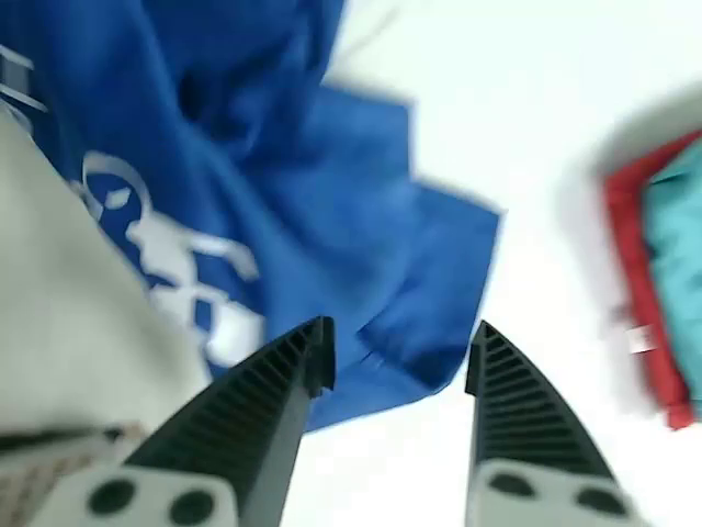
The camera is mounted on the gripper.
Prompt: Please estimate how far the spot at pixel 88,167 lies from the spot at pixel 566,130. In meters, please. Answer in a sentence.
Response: distance from the spot at pixel 88,167 to the spot at pixel 566,130 is roughly 0.244 m

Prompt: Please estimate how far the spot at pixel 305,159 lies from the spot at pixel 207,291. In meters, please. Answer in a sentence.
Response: distance from the spot at pixel 305,159 to the spot at pixel 207,291 is roughly 0.078 m

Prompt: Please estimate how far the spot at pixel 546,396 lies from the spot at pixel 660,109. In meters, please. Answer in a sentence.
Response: distance from the spot at pixel 546,396 to the spot at pixel 660,109 is roughly 0.267 m

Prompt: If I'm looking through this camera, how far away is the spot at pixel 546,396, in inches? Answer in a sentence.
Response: From the viewpoint of this photo, the spot at pixel 546,396 is 3.9 in away.

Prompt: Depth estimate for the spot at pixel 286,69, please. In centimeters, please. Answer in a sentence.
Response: Looking through the camera, the spot at pixel 286,69 is about 23.0 cm away.

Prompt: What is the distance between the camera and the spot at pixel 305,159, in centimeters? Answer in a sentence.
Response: The range from the camera to the spot at pixel 305,159 is 23.7 cm.

